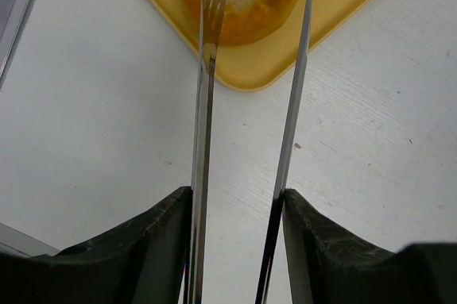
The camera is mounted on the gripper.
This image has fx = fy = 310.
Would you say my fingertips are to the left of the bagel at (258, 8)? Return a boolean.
true
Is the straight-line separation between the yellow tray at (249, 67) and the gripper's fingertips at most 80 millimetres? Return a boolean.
false
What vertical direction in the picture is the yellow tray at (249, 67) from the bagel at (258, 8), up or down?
down
